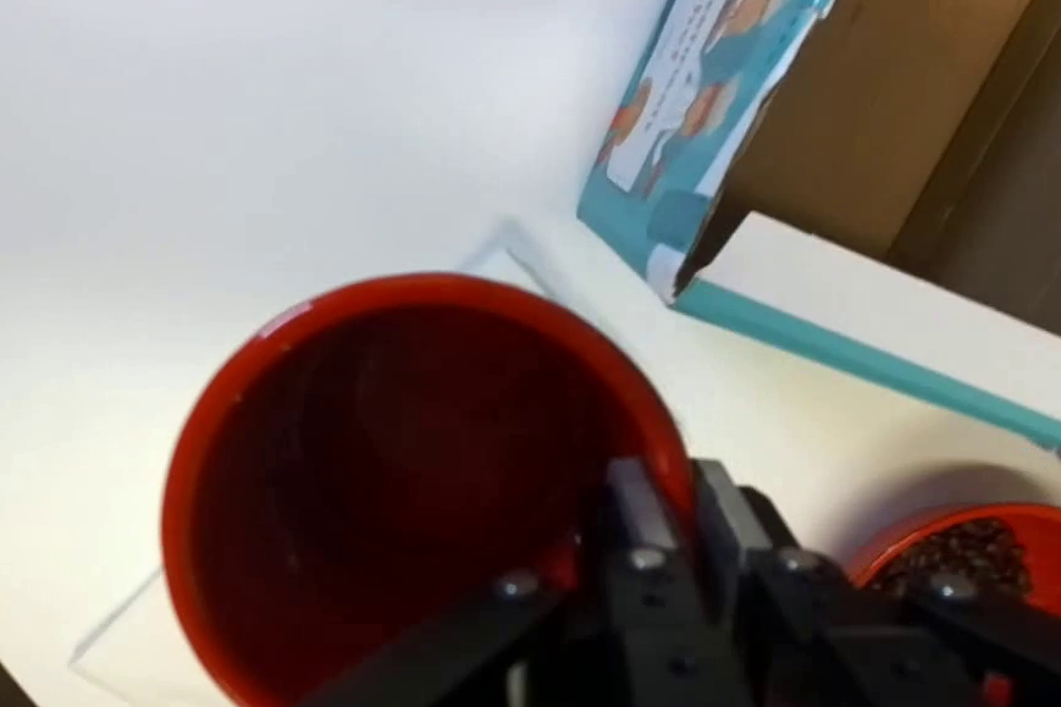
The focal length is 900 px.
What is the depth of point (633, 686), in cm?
9.6
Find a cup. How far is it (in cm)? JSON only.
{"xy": [402, 469], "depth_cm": 23.8}
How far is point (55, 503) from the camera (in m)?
0.471
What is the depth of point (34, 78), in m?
0.392
